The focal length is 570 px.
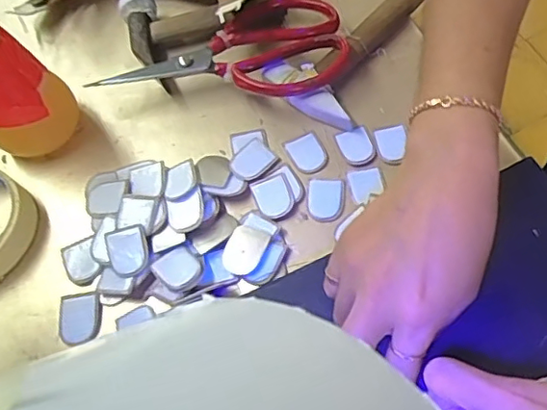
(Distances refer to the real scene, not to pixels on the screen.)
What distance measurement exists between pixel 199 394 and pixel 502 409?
180 millimetres

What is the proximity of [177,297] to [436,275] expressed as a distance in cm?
17.6

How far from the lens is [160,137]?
45.8 centimetres

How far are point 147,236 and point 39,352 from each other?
0.097 metres

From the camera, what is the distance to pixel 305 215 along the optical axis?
0.410 m

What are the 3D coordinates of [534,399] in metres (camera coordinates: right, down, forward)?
(0.119, 0.089, 0.254)

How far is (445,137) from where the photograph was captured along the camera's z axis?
0.300m

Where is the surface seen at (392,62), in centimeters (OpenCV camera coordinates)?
(9.7, -11.7, 45.1)

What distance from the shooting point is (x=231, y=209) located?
41.9cm

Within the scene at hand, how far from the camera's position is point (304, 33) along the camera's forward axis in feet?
1.448

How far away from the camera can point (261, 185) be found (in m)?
0.422

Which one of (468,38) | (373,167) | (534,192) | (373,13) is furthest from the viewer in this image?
(373,13)

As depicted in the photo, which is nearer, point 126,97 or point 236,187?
point 236,187

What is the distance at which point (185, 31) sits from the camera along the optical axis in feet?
1.572

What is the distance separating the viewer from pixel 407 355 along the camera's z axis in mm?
295

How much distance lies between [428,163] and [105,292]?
231 mm

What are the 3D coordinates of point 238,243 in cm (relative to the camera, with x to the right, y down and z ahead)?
(-2.2, 2.5, 39.8)

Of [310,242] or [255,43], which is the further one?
[255,43]

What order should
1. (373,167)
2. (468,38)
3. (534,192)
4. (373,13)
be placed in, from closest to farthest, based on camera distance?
(468,38) → (534,192) → (373,167) → (373,13)

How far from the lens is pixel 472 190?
0.952 ft

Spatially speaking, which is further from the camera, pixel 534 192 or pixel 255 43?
pixel 255 43

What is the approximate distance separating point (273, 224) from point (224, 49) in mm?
151
